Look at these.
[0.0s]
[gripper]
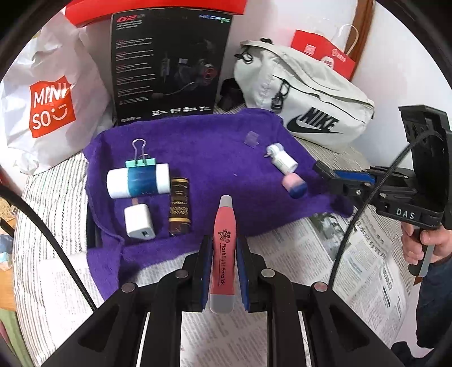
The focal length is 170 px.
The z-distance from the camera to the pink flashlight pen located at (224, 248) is 12 centimetres.
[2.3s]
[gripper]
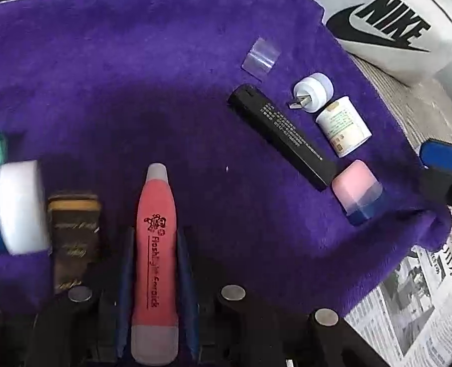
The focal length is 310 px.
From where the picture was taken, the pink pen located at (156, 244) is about 12 centimetres away.
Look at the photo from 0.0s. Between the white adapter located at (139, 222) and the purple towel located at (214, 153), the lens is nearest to the white adapter.
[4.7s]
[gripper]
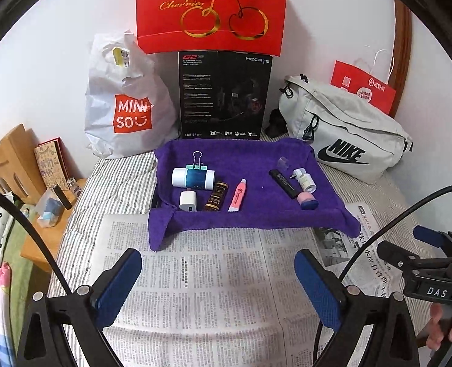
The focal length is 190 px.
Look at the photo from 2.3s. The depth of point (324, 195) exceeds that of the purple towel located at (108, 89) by 3 centimetres.
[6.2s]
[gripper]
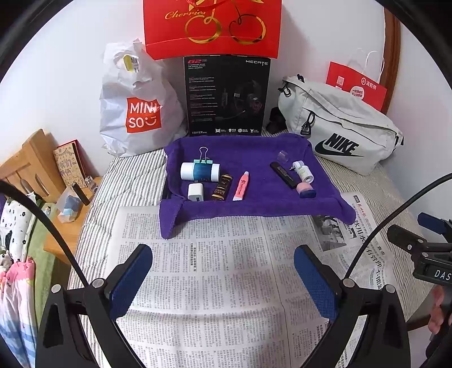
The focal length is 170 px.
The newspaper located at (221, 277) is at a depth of 23 centimetres.
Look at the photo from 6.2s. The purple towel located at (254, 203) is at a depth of 28 centimetres.
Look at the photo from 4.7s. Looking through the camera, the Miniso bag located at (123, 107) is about 32 centimetres away.
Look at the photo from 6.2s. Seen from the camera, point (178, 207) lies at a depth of 27 centimetres.
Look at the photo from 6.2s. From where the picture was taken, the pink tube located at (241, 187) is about 33 centimetres away.
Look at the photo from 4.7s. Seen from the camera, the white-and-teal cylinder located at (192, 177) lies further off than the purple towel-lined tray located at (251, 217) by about 5 centimetres.
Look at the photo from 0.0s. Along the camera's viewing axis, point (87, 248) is 12 centimetres out.
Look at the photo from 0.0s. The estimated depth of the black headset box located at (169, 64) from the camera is 23 centimetres.
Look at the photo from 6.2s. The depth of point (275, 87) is 45 centimetres.
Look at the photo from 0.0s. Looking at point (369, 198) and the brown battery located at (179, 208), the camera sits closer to point (369, 198).
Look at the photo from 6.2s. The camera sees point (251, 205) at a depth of 28 centimetres.
